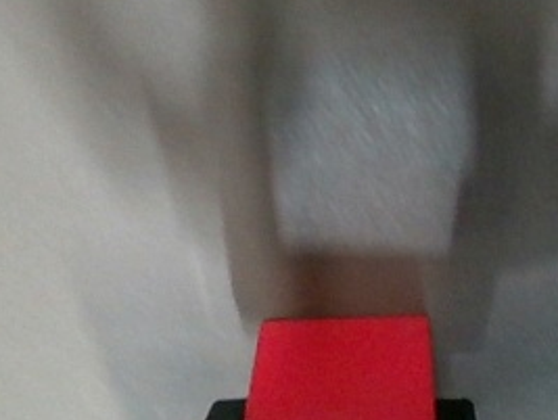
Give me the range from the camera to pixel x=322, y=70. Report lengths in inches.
About 5.4 inches.
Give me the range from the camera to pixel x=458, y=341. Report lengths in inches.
About 6.8 inches.
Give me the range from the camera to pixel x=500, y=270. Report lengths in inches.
About 6.2 inches.
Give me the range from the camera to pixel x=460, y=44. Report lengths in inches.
About 5.1 inches.
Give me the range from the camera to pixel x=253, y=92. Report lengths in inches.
About 5.6 inches.
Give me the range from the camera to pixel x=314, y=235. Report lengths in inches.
About 6.3 inches.
